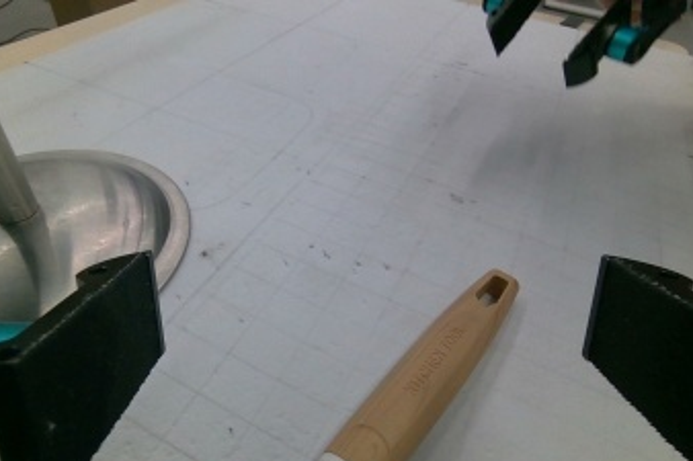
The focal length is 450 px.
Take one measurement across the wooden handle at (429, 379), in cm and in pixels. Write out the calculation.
Real size ≈ 2.2 cm
Edges: (401, 358), (451, 397)
Apparent size = √((451 − 401)² + (397 − 358)²) = 63 px
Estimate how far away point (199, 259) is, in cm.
21.5
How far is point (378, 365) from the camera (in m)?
0.18
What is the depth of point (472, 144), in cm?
31.1
